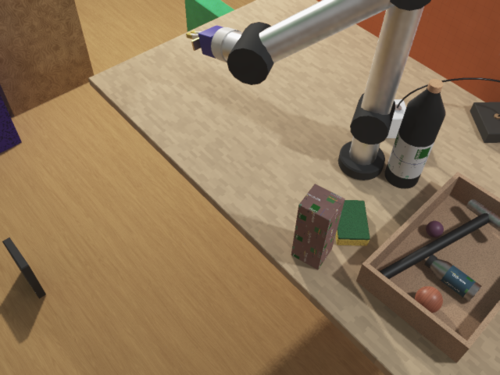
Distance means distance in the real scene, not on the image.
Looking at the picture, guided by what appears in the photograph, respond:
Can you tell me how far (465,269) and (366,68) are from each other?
2.417 feet

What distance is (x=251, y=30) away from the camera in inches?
43.27

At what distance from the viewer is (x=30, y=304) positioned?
84.85 inches

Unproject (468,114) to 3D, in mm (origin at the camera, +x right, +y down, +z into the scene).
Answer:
(638, -213, 1543)

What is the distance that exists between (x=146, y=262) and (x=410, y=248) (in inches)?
53.04

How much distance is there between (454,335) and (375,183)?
456mm

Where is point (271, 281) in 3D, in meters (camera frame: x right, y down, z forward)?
(0.091, 0.400, 2.243)

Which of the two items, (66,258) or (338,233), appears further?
(66,258)

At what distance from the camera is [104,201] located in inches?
98.22

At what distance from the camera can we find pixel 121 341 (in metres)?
2.063

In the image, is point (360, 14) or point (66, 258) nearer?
point (360, 14)

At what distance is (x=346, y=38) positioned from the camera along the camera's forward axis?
69.51 inches

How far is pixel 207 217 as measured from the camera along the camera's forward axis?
2447 mm

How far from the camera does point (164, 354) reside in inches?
80.12

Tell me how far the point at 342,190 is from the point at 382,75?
1.087ft

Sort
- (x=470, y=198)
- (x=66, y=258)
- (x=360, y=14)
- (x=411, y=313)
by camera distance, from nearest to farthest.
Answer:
1. (x=360, y=14)
2. (x=411, y=313)
3. (x=470, y=198)
4. (x=66, y=258)

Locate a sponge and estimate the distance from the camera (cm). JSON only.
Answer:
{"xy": [353, 224], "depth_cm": 124.8}

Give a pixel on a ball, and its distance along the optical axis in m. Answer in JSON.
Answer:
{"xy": [434, 229], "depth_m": 1.237}

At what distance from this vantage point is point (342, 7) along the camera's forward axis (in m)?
1.013
